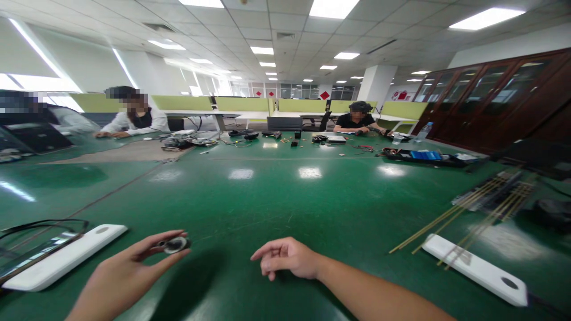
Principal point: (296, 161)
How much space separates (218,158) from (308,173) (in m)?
0.584

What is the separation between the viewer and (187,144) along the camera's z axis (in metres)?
0.998

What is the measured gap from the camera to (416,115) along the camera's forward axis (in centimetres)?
297.5

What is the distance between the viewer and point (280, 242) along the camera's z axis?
296mm

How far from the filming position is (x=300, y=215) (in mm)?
451

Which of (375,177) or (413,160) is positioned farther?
(413,160)

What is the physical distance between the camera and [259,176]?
2.179 feet

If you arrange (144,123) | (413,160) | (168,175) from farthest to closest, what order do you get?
(144,123), (413,160), (168,175)

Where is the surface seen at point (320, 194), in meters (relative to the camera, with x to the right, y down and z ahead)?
(0.098, 0.178, 0.558)

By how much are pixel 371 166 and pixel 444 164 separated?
0.469 meters

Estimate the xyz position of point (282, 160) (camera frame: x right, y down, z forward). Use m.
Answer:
(-0.083, -0.003, 0.840)

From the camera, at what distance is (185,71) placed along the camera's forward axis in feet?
20.411

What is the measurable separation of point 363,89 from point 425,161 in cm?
615.9

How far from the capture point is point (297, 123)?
72.43 inches

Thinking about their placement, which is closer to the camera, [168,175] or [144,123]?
[168,175]

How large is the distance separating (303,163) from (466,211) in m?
0.686

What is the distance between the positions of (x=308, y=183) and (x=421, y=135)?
140.4 cm

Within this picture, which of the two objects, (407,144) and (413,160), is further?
(407,144)

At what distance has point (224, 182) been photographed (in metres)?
0.613

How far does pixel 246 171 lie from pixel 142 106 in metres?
1.541

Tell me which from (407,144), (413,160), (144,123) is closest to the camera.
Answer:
(413,160)

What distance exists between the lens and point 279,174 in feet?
2.243

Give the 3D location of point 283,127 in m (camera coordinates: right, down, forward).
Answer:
(-0.164, -0.580, 1.797)
